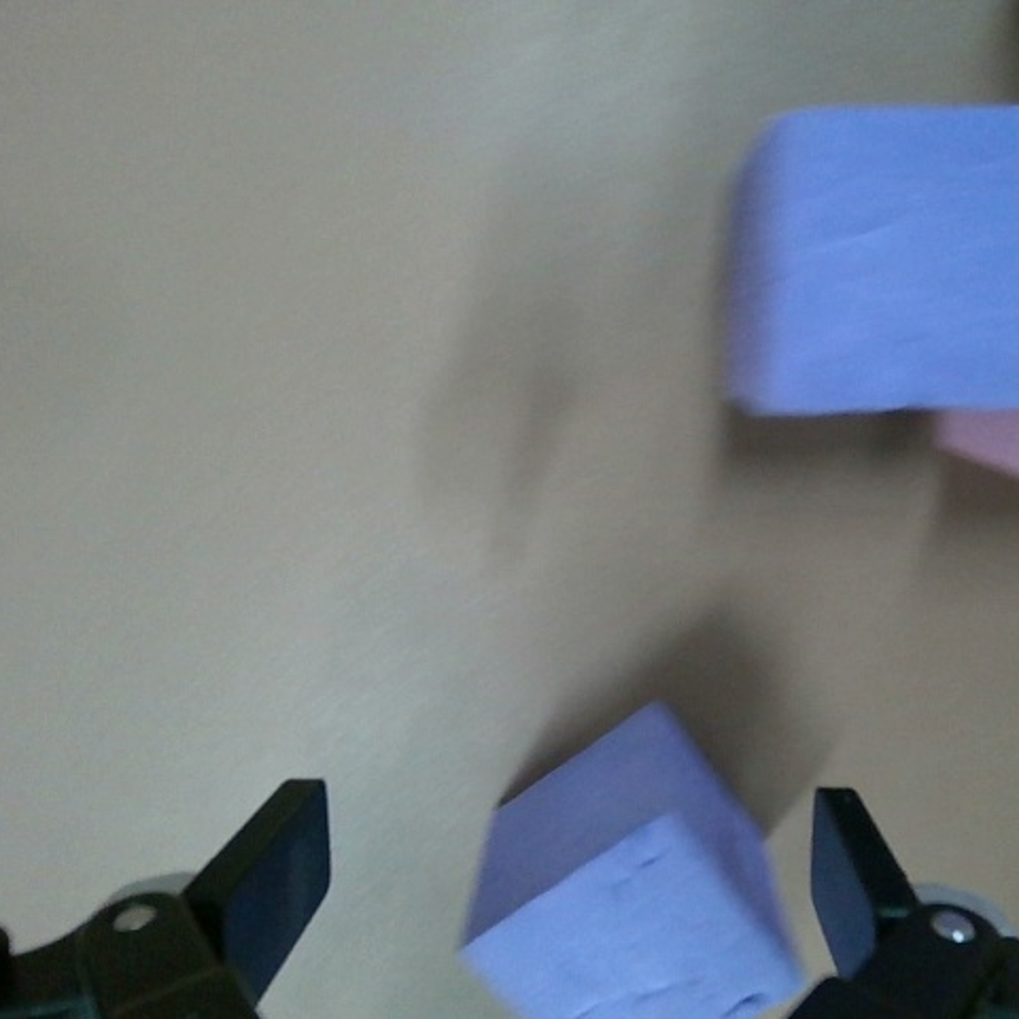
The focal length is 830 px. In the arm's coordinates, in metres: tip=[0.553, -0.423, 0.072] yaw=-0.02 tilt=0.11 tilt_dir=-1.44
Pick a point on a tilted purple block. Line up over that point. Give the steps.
Tilted purple block: at (627, 882)
Going straight down, the gripper lands at: (585, 678)
Offset right in the image ≈ 0.011 m
Offset up in the image ≈ -0.027 m
Image right, in the arm's axes = (cos(yaw), sin(yaw)) = (cos(-0.02), sin(-0.02)) = (1.000, -0.020)
Image up, in the arm's axes = (-sin(yaw), cos(yaw)) = (0.020, 1.000)
Move = offset right × image right + offset up × image up = 0.011 × (1.000, -0.020) + (-0.027) × (0.020, 1.000) = (0.010, -0.027) m
New position = tip + move = (0.553, -0.423) + (0.010, -0.027) = (0.563, -0.450) m
Distance to move = √(0.010² + (-0.027)²) = 0.029 m
Lined up before moving (within 0.02 m)? 0.029 ≥ 0.02, so no
